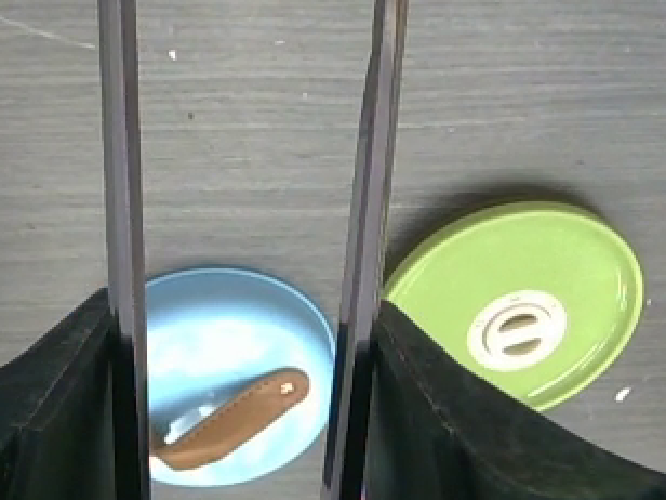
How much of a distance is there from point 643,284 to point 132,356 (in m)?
0.281

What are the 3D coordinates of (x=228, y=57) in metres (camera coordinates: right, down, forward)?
(-0.036, -0.066, 0.287)

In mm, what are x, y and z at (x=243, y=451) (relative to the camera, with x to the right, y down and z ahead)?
(-39, 85, 363)

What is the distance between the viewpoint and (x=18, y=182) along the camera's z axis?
11.78 inches

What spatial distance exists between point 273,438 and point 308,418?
17mm

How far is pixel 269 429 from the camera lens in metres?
0.359

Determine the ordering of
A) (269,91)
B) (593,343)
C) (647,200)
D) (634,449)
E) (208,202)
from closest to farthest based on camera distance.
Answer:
(269,91), (208,202), (647,200), (593,343), (634,449)

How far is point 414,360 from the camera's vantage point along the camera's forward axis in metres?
0.110

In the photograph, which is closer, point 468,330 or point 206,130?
point 206,130

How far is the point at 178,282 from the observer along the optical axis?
1.086 feet

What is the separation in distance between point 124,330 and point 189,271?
0.685ft

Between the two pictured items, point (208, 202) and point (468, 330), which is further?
point (468, 330)

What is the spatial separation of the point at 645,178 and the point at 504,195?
0.058 meters

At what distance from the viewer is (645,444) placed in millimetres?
452

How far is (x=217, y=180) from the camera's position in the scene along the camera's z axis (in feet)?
1.032

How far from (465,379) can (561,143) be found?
247mm

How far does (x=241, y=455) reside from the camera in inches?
14.37

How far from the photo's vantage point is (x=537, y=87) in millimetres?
317

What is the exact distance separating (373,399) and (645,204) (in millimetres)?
273

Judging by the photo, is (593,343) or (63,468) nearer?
(63,468)

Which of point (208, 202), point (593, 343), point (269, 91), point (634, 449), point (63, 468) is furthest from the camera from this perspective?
point (634, 449)

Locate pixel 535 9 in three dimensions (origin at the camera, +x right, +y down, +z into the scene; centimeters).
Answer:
(7.0, -8.4, 29.9)

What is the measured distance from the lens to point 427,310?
35.5cm
